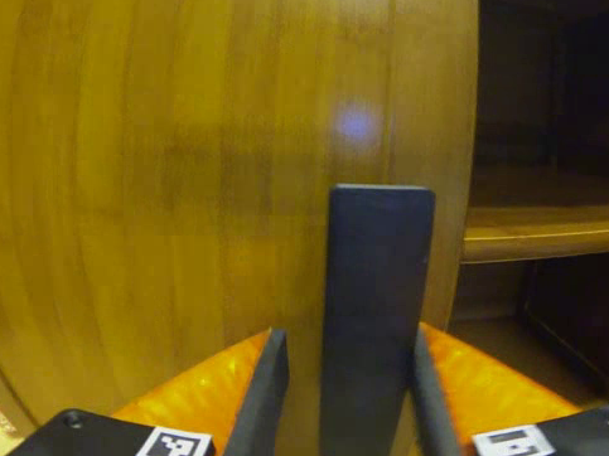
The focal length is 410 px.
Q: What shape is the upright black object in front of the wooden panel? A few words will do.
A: A tall, narrow rectangular block
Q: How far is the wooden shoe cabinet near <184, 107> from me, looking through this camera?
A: 13.1 cm.
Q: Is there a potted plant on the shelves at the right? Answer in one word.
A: No
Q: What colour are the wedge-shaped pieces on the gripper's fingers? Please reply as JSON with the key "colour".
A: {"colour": "orange"}
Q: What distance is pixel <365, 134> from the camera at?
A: That's 13.6 cm.
